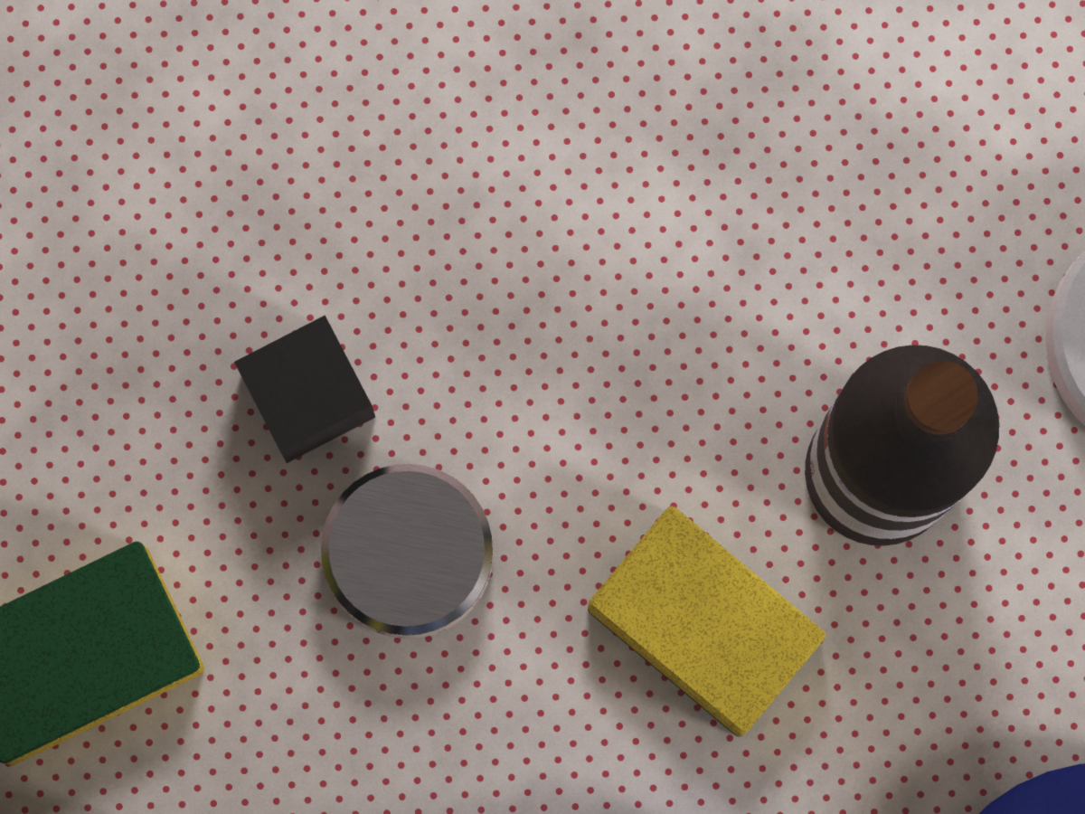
Q: how far away is pixel x=780, y=645 from the camera in this shot
A: Around 1.94 m
Q: how far away is the bottle near x=901, y=445 from the camera in this shot
A: Around 1.76 m
Q: how far away is the sponge near x=88, y=651 from the camera in this shot
A: Around 1.94 m
